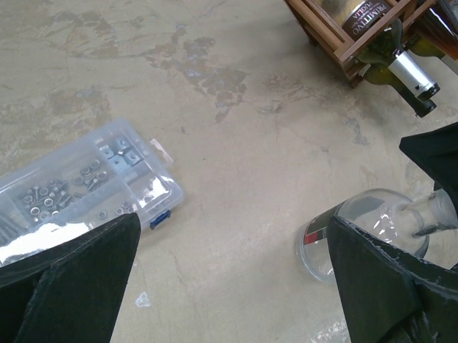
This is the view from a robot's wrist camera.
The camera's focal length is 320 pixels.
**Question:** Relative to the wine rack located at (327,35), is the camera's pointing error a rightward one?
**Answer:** no

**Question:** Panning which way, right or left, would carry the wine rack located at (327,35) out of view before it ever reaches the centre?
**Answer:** left

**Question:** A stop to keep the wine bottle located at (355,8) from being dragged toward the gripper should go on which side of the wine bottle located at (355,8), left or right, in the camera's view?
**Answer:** left

